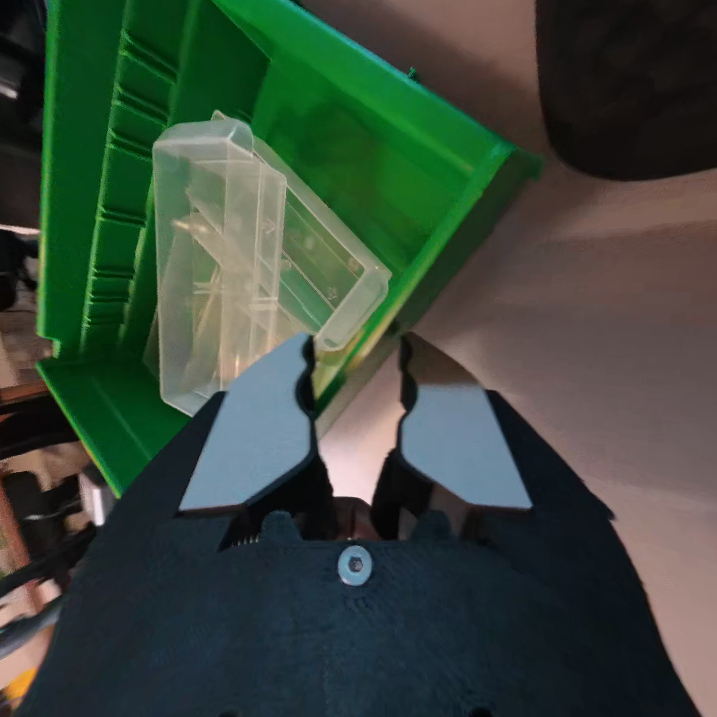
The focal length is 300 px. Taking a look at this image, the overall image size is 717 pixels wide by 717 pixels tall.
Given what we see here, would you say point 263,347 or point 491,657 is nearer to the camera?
point 491,657

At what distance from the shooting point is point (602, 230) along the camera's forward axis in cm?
13.5

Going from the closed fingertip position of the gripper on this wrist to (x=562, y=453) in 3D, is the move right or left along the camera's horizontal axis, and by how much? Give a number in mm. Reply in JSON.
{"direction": "right", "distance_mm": 109}

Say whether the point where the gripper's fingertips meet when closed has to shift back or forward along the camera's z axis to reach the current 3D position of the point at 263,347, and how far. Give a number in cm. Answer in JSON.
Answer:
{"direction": "forward", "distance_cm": 3.0}

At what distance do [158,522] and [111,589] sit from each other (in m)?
0.011

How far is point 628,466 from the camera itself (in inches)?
5.78

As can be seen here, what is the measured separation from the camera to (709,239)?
120mm

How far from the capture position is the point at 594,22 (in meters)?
0.112

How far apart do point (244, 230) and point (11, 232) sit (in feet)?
6.775

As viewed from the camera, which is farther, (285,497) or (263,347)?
(263,347)

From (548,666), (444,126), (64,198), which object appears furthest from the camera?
(64,198)

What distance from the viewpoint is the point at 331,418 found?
7.81 inches

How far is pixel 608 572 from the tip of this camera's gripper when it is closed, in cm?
11.2

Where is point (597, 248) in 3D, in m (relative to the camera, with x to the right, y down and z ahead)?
(0.109, -0.050, 0.137)

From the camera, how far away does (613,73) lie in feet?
0.368

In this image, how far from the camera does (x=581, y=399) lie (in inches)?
5.95

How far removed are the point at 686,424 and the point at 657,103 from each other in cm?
13.0

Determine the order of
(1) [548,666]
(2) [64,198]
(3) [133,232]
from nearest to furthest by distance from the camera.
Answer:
(1) [548,666] → (2) [64,198] → (3) [133,232]

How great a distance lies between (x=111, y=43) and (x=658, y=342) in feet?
0.976

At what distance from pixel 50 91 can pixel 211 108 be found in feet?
0.255

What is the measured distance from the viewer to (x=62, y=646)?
44 millimetres

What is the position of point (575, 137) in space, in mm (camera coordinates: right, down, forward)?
(89, -91, 124)

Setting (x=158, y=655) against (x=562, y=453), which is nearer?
(x=158, y=655)

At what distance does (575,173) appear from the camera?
5.36 inches

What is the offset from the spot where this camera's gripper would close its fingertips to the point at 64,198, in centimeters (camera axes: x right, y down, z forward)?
(-17.3, -8.5, 3.4)

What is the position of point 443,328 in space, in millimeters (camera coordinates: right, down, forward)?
(51, -18, 179)

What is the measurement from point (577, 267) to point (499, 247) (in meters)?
0.036
